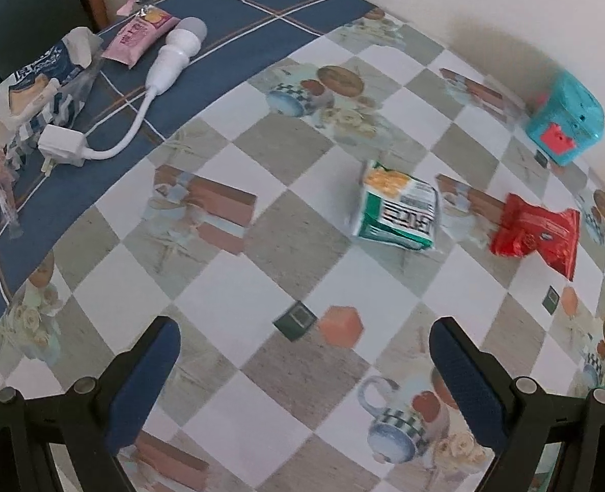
Which lies at a shorter distance from the camera: the green packet @ (399, 209) or pixel (323, 127)?

green packet @ (399, 209)

How far off is pixel (312, 363) from the green packet @ (399, 209)? Answer in mm. Digits only.

124

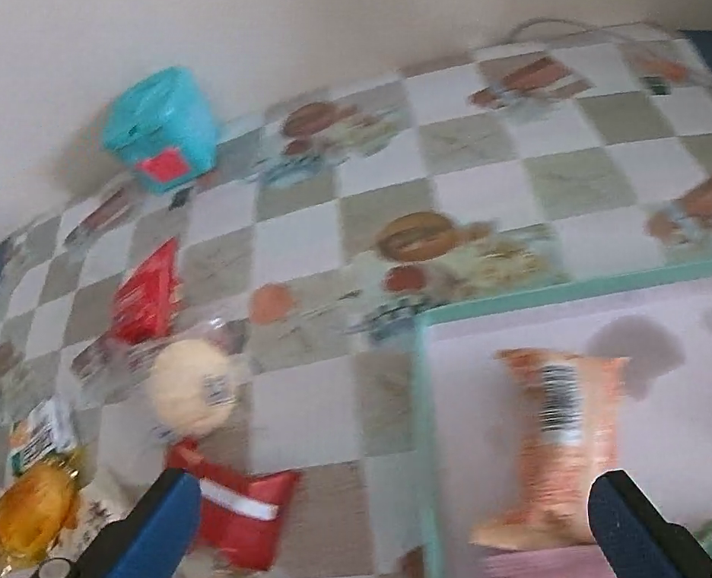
Which lies at a shorter distance from the camera: pixel (322, 134) or the peach-coloured packet @ (566, 438)?

peach-coloured packet @ (566, 438)

How far off is pixel (91, 387) from the peach-coloured packet @ (566, 438)? Answer in mm. Digits only.

332

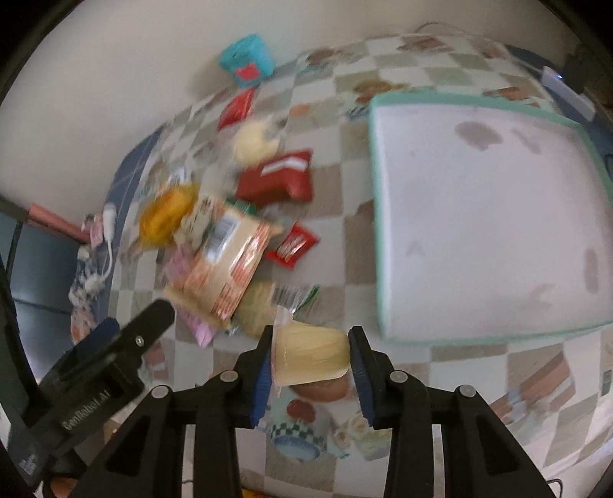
Which lies at a shorter distance from the camera: the yellow jelly cup @ (310, 354) or pixel (379, 446)?

yellow jelly cup @ (310, 354)

How far off is the yellow jelly cup @ (310, 354) from the desk @ (479, 368)? Answer in mm. Digits only.

133

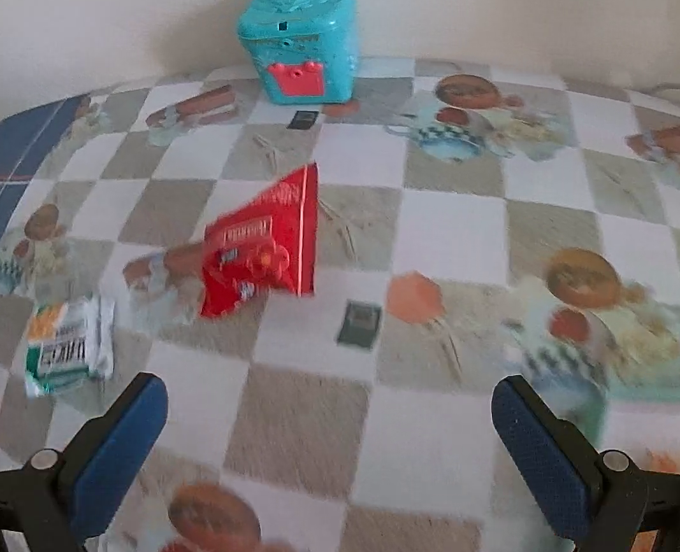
Which lies at a shorter distance from the camera: pixel (117, 200) or the red packet @ (266, 249)?

red packet @ (266, 249)

How far off is the red packet @ (266, 249) from pixel (577, 14)? Answer in mm. Digits only.

318

